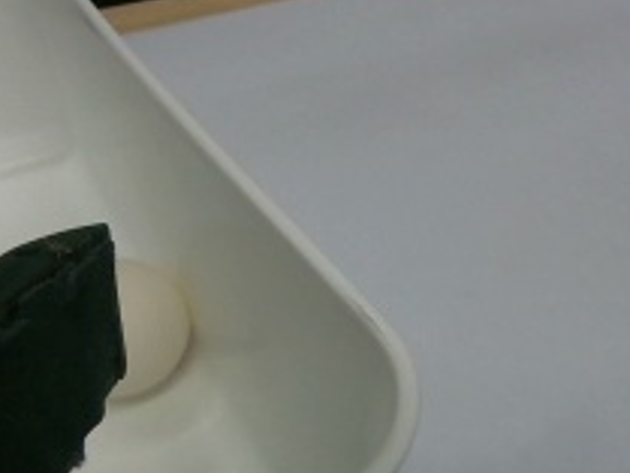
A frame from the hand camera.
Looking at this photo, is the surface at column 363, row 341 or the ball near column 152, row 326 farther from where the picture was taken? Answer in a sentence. From the camera's viewpoint, the farther of the surface at column 363, row 341 and the ball near column 152, row 326 is the ball near column 152, row 326.
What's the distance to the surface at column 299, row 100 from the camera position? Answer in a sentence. Relative to the camera, the surface at column 299, row 100 sits at a depth of 35.3 centimetres.
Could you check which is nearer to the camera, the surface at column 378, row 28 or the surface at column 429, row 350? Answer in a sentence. Of the surface at column 378, row 28 and the surface at column 429, row 350, the one in front from the camera's view is the surface at column 429, row 350.
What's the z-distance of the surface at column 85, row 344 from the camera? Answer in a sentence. From the lens, the surface at column 85, row 344 is about 8.1 centimetres away.
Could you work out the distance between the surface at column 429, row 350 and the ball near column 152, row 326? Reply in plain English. Straight-line distance, the surface at column 429, row 350 to the ball near column 152, row 326: 9.0 centimetres.
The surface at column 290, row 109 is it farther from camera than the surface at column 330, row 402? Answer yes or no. yes
